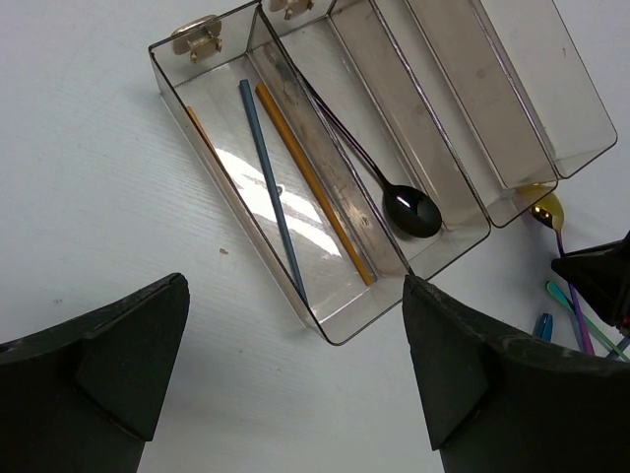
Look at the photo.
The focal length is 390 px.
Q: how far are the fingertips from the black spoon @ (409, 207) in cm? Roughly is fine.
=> 20 centimeters
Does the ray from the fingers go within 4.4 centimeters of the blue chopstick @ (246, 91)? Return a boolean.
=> False
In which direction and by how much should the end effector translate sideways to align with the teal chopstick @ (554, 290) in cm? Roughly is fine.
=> Right by 25 centimeters
